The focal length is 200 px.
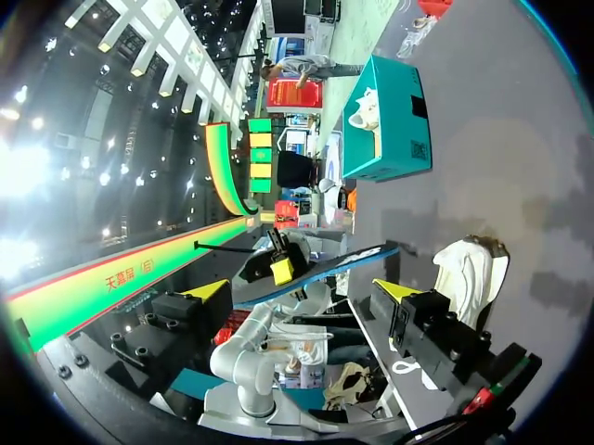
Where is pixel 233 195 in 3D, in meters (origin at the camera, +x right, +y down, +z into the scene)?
(-2.796, -0.801, 8.008)

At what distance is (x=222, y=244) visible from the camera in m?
8.16

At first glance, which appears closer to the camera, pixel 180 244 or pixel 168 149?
pixel 168 149

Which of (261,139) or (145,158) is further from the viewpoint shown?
(261,139)

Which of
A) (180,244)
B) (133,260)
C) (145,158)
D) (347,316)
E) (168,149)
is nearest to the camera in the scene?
(347,316)

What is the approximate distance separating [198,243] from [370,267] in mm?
7654

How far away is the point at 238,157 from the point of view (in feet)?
26.81

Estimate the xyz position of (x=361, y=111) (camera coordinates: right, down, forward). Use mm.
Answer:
(201, -331, 553)

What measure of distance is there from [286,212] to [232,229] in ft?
8.30

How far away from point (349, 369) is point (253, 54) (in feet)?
36.22

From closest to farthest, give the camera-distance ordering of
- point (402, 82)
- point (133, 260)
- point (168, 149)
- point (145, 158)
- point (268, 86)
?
1. point (402, 82)
2. point (133, 260)
3. point (145, 158)
4. point (168, 149)
5. point (268, 86)

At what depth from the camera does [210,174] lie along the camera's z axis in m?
7.84

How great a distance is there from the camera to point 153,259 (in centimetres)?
495.7

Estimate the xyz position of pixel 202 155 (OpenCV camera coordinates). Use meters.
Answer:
(-3.992, -2.431, 7.195)

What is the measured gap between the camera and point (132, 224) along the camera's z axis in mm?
4364

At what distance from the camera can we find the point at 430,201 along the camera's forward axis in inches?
15.36

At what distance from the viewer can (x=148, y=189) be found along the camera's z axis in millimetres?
4907

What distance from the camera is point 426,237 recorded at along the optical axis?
0.40 metres

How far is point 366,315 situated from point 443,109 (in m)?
0.79

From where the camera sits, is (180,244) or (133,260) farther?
(180,244)

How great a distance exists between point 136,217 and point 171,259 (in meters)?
1.95

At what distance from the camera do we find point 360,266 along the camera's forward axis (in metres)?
0.88

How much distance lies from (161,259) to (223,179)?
13.500ft
